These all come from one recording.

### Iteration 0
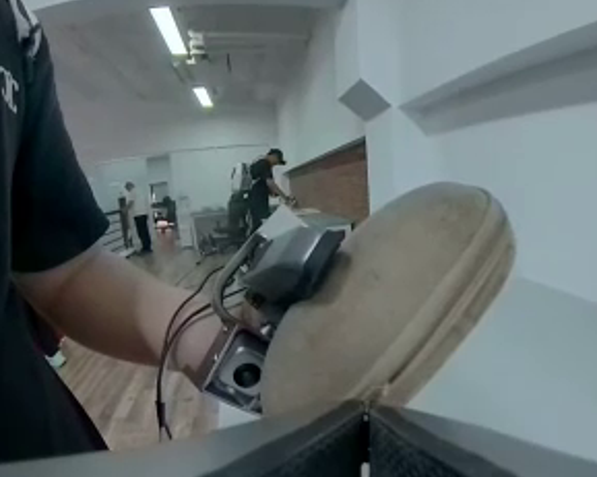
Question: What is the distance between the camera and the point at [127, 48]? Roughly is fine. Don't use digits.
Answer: Four hundred sixteen centimetres.


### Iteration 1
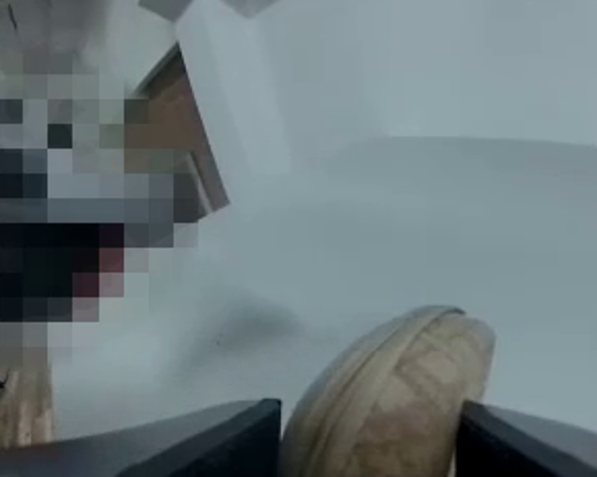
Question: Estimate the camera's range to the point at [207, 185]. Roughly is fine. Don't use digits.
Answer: Two hundred eighty-one centimetres.

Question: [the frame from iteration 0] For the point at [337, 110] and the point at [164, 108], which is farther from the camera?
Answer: The point at [164, 108].

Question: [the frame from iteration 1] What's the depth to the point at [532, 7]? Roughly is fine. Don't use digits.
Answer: Fifty-one centimetres.

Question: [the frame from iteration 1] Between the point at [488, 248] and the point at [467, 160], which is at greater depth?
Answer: The point at [467, 160].

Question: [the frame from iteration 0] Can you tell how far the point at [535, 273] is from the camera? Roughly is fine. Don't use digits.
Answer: Ninety centimetres.

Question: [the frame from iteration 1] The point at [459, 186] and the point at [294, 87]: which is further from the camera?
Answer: The point at [294, 87].

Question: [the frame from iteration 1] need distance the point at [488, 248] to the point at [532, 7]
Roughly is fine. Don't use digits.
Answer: Sixty-six centimetres.

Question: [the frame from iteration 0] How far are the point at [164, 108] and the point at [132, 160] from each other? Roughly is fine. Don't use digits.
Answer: One hundred seven centimetres.

